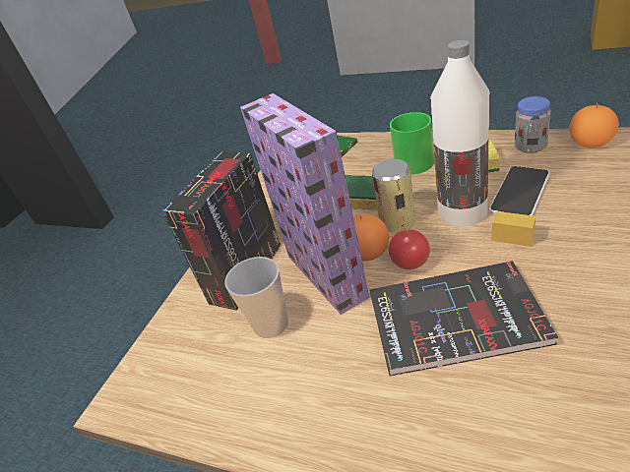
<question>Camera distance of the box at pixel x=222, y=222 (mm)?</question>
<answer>approx. 773 mm</answer>
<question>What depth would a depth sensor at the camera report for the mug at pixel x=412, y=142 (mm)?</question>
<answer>approx. 992 mm</answer>
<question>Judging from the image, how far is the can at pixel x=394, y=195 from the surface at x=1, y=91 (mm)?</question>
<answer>approx. 1826 mm</answer>
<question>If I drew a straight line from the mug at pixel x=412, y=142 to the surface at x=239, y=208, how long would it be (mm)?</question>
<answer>approx. 396 mm</answer>
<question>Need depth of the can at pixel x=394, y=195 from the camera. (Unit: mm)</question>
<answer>approx. 849 mm</answer>
